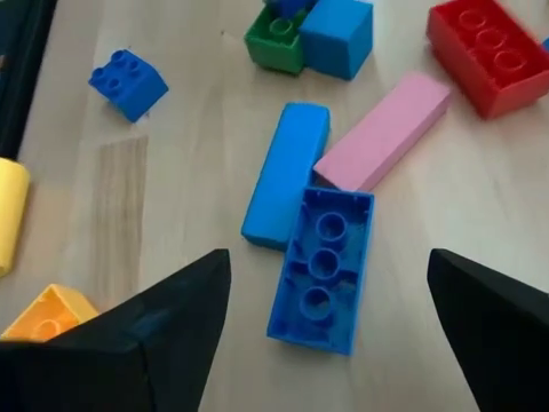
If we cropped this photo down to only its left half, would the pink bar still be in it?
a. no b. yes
a
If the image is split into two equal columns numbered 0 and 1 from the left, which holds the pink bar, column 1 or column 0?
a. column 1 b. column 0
a
